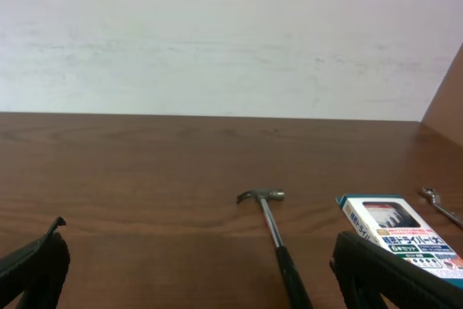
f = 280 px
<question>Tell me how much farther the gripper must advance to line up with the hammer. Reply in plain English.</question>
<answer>24.7 cm.</answer>
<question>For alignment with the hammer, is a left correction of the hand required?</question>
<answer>no</answer>
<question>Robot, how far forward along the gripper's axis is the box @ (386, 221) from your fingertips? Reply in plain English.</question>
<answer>19.0 cm from the fingertips.</answer>
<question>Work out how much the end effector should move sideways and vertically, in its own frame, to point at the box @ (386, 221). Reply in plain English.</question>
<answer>Move the gripper 21.9 cm right and 13.5 cm down.</answer>
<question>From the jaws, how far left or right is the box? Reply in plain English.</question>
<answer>For the box: 21.9 cm right.</answer>
